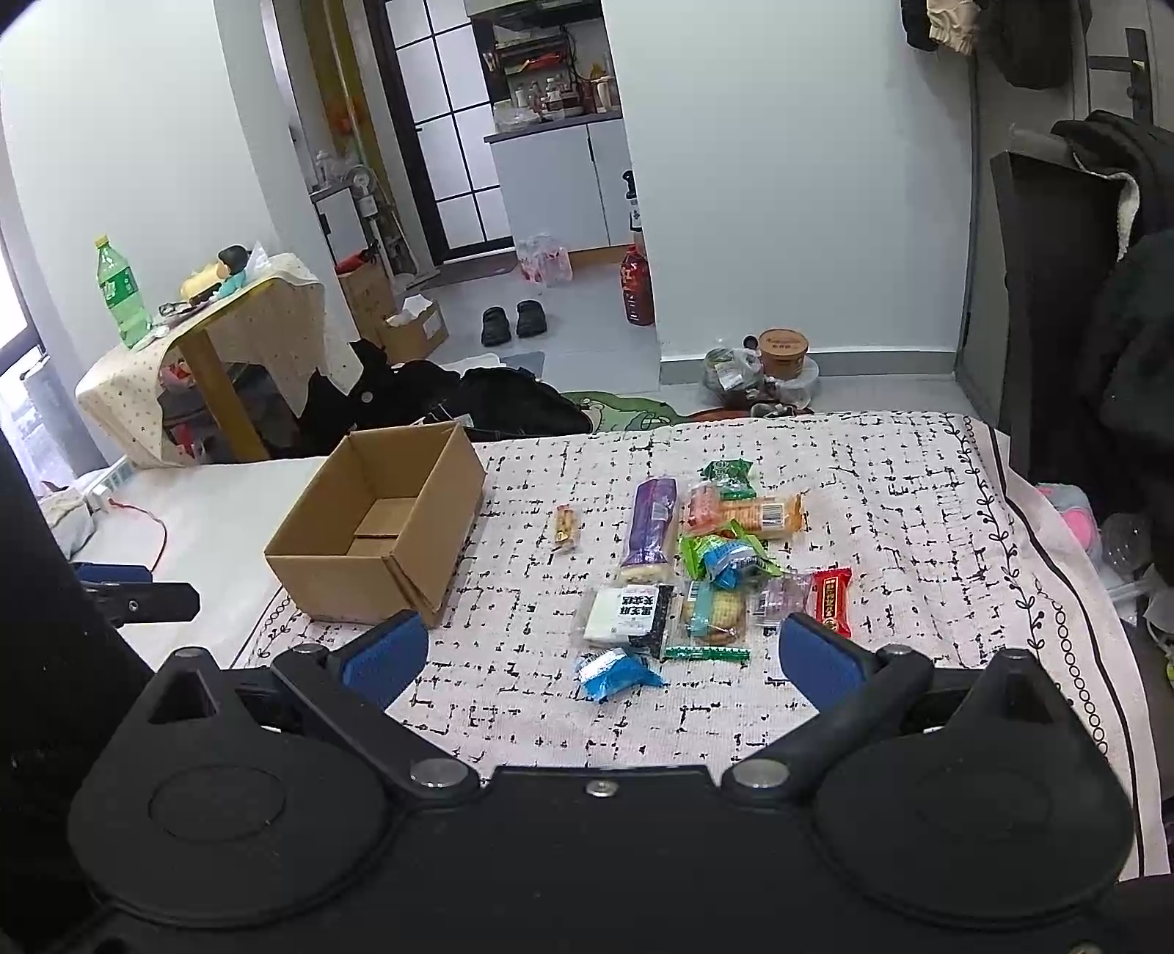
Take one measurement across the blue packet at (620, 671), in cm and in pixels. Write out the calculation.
Physical size: about 5.0 cm
Edges: (579, 681), (646, 665)
Size in the image = sqrt((646 - 579)^2 + (681 - 665)^2) = 69 px
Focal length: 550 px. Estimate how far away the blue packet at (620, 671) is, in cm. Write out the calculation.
Depth = focal length * physical size / size in the image = 550 * 5.0 / 69 = 39.9 cm
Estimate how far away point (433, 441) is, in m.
0.588
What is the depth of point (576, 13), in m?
1.971
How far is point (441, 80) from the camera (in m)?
2.436
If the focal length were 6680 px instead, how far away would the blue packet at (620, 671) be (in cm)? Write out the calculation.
Depth = focal length * physical size / size in the image = 6680 * 5.0 / 69 = 484.1 cm
